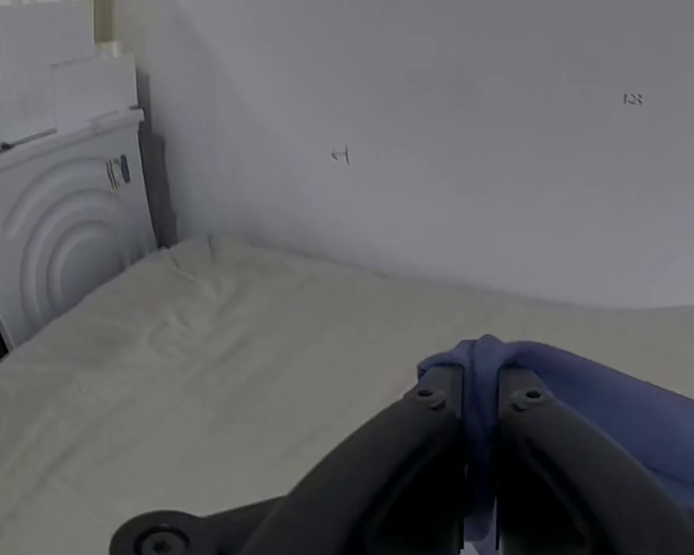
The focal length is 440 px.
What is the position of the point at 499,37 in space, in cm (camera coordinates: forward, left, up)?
(74.3, -28.6, 47.4)

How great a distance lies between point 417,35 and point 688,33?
570 millimetres

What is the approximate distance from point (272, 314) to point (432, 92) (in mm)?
573

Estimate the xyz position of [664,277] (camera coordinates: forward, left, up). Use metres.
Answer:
(0.814, -0.698, -0.031)

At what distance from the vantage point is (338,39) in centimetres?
89.7

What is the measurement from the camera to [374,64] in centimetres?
88.8

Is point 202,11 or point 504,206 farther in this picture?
point 202,11

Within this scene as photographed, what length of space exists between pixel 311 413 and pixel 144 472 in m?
0.275

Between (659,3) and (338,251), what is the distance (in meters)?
0.951

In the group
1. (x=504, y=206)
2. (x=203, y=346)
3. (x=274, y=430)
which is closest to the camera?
(x=274, y=430)

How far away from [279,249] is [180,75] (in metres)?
0.576

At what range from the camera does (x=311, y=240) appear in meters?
1.185

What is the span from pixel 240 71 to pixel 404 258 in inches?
25.14

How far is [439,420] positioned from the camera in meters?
0.089

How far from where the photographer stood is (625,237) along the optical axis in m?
0.813

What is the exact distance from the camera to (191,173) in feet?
4.241

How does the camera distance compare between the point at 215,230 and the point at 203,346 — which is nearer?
the point at 203,346

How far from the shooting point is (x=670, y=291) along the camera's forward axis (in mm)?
822

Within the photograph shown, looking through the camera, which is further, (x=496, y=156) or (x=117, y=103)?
(x=117, y=103)

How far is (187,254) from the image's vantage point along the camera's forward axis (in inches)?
44.32

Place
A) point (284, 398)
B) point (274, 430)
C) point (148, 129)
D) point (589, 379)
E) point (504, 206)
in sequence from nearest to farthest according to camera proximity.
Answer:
1. point (589, 379)
2. point (274, 430)
3. point (284, 398)
4. point (504, 206)
5. point (148, 129)

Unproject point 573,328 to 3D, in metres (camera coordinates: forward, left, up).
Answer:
(0.814, -0.448, -0.119)

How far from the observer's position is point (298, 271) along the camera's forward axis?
106.9 centimetres
